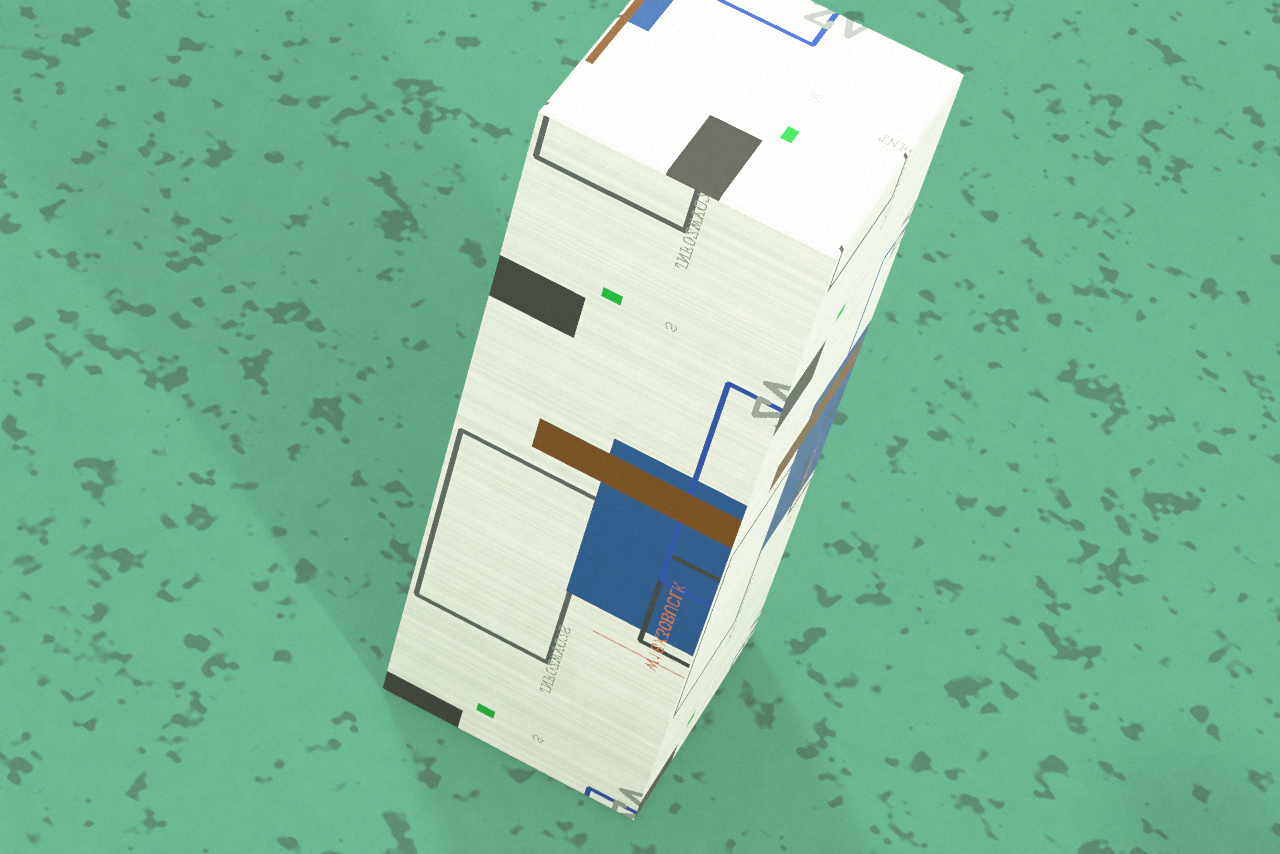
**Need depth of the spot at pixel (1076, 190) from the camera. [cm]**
Around 106.7 cm.

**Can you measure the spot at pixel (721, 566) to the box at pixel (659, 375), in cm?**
Around 5.1 cm.

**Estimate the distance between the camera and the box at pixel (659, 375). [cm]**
Around 78.2 cm.

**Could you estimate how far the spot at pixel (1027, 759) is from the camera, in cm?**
Around 91.5 cm.

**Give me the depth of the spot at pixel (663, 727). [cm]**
Around 84.9 cm.

